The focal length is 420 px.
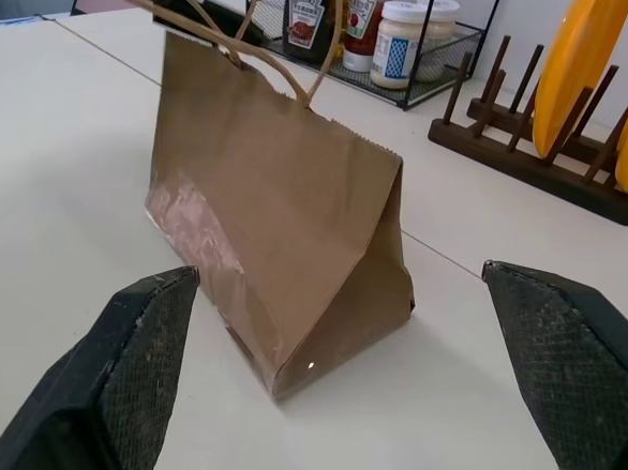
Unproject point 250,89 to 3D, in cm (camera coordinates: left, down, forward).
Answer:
(3.7, -8.4, 24.2)

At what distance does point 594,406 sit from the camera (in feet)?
0.22

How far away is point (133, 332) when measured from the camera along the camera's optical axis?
0.07m

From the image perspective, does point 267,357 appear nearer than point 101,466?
No

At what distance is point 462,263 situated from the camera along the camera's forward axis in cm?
32.3

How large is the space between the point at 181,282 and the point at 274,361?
136 mm

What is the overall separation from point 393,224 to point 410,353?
9.7 cm

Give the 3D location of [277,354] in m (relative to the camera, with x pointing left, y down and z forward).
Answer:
(0.019, 0.061, 0.214)

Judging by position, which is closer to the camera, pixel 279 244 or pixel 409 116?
pixel 279 244

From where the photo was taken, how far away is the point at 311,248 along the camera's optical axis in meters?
0.21

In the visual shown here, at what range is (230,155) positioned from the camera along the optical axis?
0.26 m

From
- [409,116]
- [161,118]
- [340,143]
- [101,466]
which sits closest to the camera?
[101,466]

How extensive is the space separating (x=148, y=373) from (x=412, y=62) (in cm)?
56.4

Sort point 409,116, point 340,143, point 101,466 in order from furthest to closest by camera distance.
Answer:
point 409,116 → point 340,143 → point 101,466

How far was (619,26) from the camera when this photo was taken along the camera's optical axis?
34.6cm

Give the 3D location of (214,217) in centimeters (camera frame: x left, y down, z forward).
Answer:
(6.3, -1.1, 26.5)

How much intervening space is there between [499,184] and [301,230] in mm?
286

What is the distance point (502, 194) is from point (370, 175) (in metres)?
0.27

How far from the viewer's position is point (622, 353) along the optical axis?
0.06m

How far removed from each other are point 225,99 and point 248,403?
6.96 inches

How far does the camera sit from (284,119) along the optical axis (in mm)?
223

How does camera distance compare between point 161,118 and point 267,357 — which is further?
point 161,118

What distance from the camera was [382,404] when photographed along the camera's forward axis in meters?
0.23
